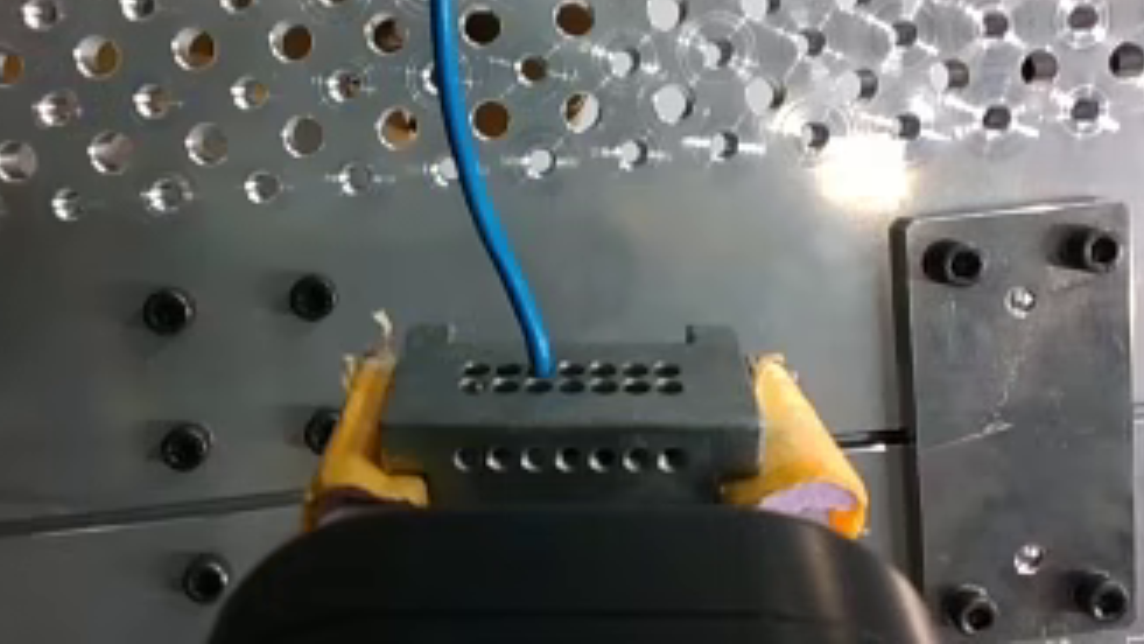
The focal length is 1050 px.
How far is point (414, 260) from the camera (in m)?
0.230
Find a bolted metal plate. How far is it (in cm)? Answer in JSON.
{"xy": [1016, 337], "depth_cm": 23.5}
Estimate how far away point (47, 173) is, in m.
0.223
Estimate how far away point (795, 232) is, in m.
0.234
